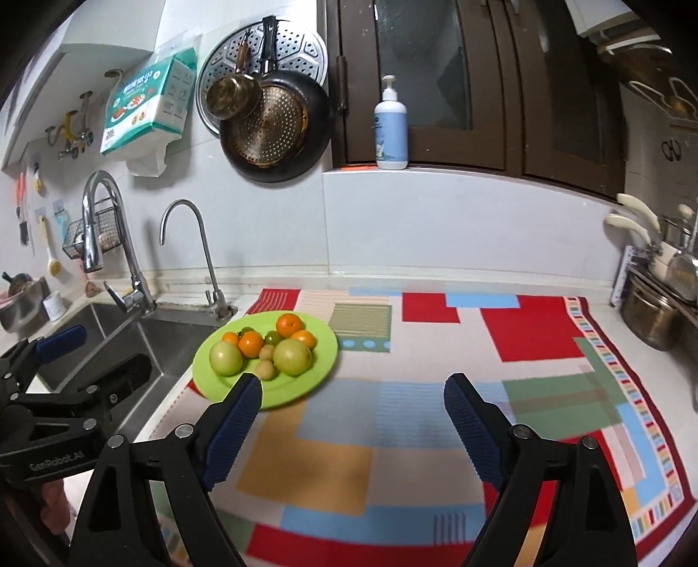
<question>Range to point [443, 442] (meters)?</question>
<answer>0.25 m.</answer>
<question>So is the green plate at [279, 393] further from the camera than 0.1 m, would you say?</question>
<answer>Yes.</answer>
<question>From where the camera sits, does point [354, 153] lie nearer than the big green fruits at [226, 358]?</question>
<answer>No.</answer>
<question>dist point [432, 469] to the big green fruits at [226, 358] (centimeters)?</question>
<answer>29 cm.</answer>
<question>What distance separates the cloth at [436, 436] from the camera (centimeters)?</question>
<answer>26 cm.</answer>
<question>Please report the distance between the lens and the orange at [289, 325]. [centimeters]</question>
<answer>40 cm.</answer>
